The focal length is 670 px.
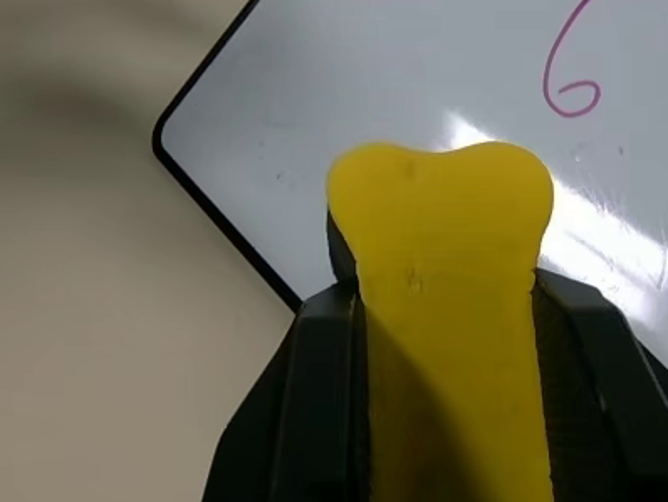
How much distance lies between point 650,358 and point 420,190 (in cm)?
4.0

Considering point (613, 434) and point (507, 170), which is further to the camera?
point (507, 170)

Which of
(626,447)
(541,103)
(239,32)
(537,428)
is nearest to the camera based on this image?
(626,447)

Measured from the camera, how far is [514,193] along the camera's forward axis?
0.319 feet

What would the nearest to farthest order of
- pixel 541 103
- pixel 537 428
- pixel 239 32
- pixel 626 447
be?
1. pixel 626 447
2. pixel 537 428
3. pixel 541 103
4. pixel 239 32

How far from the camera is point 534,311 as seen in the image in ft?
0.292

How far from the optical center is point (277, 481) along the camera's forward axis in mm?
63

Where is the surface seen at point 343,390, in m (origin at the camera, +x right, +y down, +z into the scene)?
(0.001, 0.015, 0.070)

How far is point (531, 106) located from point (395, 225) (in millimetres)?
105

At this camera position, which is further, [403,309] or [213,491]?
[403,309]

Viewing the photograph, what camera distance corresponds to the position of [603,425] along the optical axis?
0.065 m

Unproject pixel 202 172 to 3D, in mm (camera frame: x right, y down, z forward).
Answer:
(-47, -28, 242)

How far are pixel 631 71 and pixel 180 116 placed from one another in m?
0.160

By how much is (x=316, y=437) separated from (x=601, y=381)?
0.030 metres

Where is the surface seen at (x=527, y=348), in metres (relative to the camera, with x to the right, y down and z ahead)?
(0.026, 0.013, 0.088)

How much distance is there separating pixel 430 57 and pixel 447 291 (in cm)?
13.1

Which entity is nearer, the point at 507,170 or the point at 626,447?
the point at 626,447

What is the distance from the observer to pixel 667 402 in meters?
0.066

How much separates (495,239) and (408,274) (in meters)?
0.014

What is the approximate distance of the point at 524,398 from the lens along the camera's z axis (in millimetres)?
86

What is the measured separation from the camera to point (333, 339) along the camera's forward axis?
79mm

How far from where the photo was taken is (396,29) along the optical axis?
0.213m

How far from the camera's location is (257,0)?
24.8 cm
